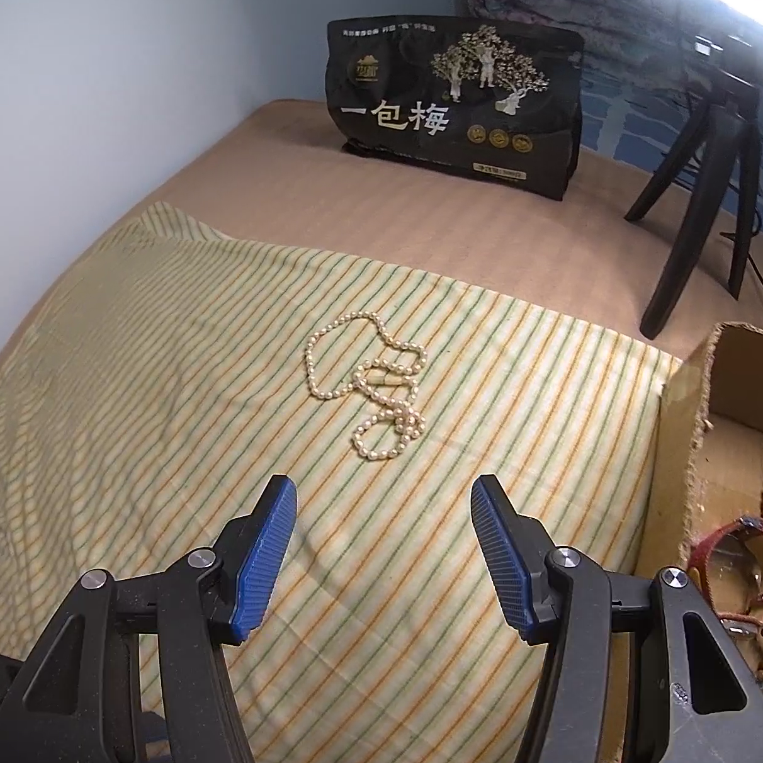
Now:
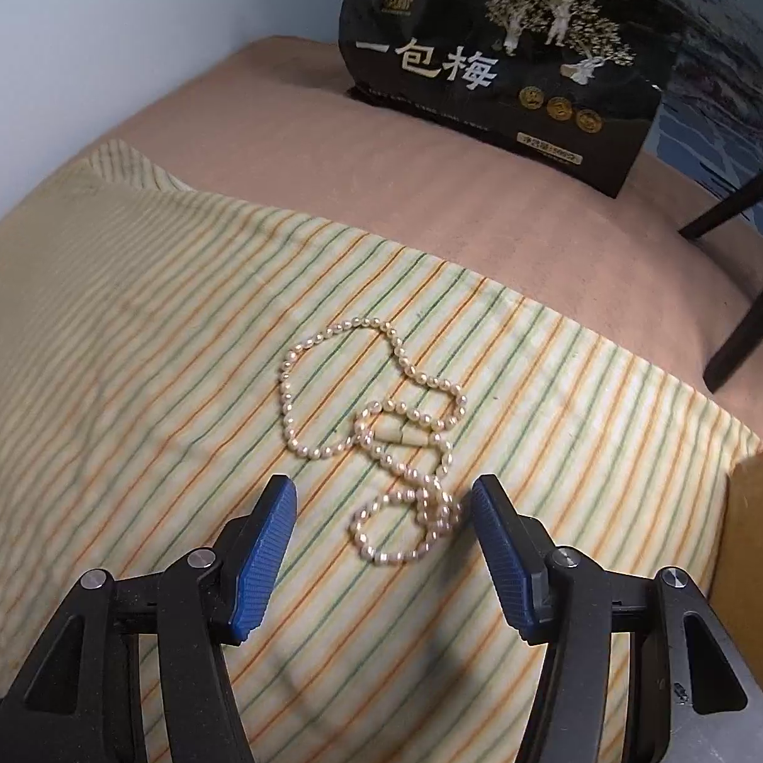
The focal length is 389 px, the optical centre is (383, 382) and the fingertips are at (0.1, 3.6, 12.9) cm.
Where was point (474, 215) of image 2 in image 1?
[438, 233]
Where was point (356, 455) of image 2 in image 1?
[355, 394]
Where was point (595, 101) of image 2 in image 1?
[524, 126]
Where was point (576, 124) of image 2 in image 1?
[514, 148]
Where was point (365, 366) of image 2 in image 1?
[360, 341]
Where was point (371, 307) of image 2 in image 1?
[363, 305]
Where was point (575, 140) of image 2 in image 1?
[516, 160]
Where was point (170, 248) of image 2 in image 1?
[221, 281]
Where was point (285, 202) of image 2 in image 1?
[300, 242]
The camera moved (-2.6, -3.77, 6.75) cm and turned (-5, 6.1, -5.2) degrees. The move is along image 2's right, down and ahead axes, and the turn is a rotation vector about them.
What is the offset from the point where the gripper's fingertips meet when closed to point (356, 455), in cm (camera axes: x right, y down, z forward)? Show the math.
In image 1: (355, 394)
Lens distortion: small
Corrected for the turn = (355, 394) rotated by (5, -6.1, 5.2) degrees = (313, 355)
Parallax in y = 355 − 455 = -100 px
Pixels from centre = 355 − 382 = -27 px
Depth = (focal length × move down − pixels from centre × move ahead) / parallax = (389 × (-3.77) − (-27) × 6.75) / (-100) = (-1466.53 − (-182.25)) / (-100) = -1284.28 / (-100) = 12.8 cm
Right of the camera = (x − centre x) × depth / focal length = (356 − 383) × 12.8 / 389 = -0.9 cm
Down from the camera = (y − centre y) × depth / focal length = (455 − 382) × 12.8 / 389 = 2.4 cm
From the fingertips = (right, down, depth) − fingertips = (-0.9, 2.4, 12.8) − (0.1, 3.6, 12.9) = (-1.0, -1.2, -0.1) cm
Would the fingertips close on that exact spot? maybe
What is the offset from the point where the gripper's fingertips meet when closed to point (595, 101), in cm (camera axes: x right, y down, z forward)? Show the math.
In image 1: (524, 126)
Lens distortion: too large to triangulate
Depth by eye ≈ 16.2 cm
Right of the camera ≈ 12.9 cm
Down from the camera ≈ -17.1 cm
From the fingertips = (right, down, depth) − fingertips = (12.9, -17.1, 16.2) − (0.1, 3.6, 12.9) = (12.8, -20.7, 3.3) cm
Would the fingertips close on that exact spot? no
